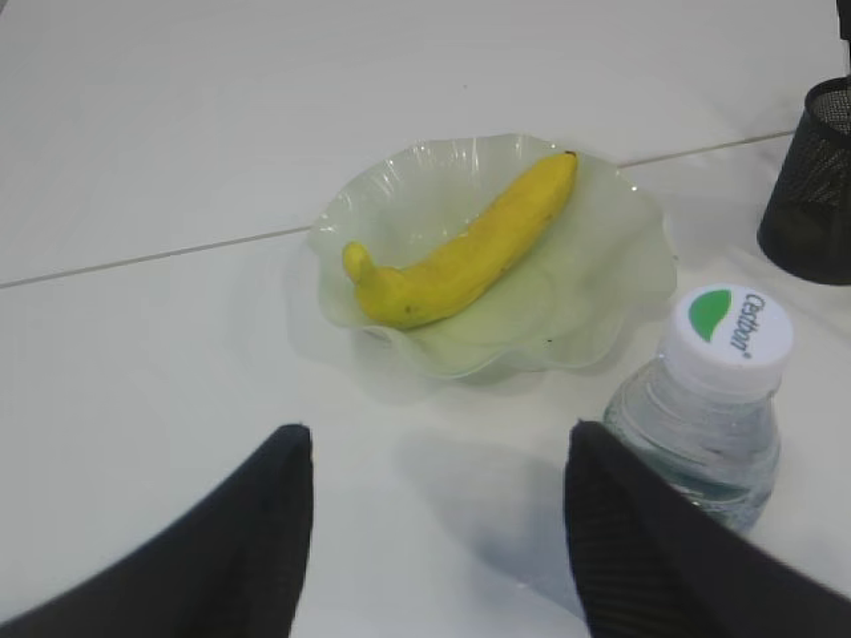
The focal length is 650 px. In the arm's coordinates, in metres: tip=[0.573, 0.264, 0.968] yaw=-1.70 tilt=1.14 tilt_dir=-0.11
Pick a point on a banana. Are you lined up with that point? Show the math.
Banana: pixel (466, 254)
Going straight down, the gripper lands: below the picture
Gap right in the picture ~ 0.015 m
Gap up in the picture ~ 0.249 m
Picture right, in the arm's axes = (cos(yaw), sin(yaw)) = (cos(-1.70), sin(-1.70)) = (-0.129, -0.992)
Picture up, in the arm's axes = (-sin(yaw), cos(yaw)) = (0.992, -0.129)
Move = gap right * picture right + gap up * picture up = 0.015 * (-0.129, -0.992) + 0.249 * (0.992, -0.129) = (0.245, -0.047) m
Target = tip + move = (0.573, 0.264) + (0.245, -0.047) = (0.818, 0.217) m
Distance to move = sqrt(0.245**2 + (-0.047)**2) = 0.249 m
Lined up (within 0.02 m)? 0.249 >= 0.02, so no
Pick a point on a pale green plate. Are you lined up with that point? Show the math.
Pale green plate: pixel (612, 266)
Going straight down, the gripper lands: below the picture
Gap right in the picture ~ 0.108 m
Gap up in the picture ~ 0.248 m
Picture right, in the arm's axes = (cos(yaw), sin(yaw)) = (cos(-1.70), sin(-1.70)) = (-0.129, -0.992)
Picture up, in the arm's axes = (-sin(yaw), cos(yaw)) = (0.992, -0.129)
Move = gap right * picture right + gap up * picture up = 0.108 * (-0.129, -0.992) + 0.248 * (0.992, -0.129) = (0.232, -0.139) m
Target = tip + move = (0.573, 0.264) + (0.232, -0.139) = (0.805, 0.125) m
Distance to move = sqrt(0.232**2 + (-0.139)**2) = 0.270 m
Lined up (within 0.02 m)? 0.270 >= 0.02, so no
